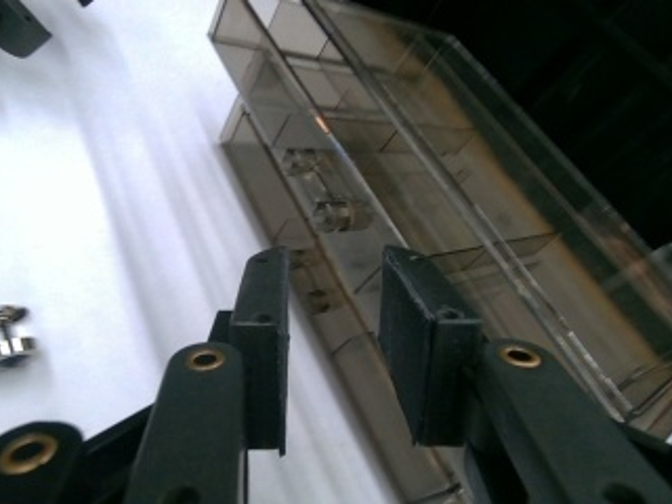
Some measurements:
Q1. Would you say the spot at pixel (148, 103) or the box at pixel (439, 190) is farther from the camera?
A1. the spot at pixel (148, 103)

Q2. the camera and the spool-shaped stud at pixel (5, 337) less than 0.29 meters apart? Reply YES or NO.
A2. YES

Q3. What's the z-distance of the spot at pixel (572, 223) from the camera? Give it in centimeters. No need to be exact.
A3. approx. 26 centimeters

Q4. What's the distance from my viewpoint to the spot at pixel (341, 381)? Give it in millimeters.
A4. approx. 222 millimeters

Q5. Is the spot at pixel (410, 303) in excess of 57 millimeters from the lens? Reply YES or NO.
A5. YES

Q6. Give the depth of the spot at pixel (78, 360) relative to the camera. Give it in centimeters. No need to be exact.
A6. approx. 17 centimeters

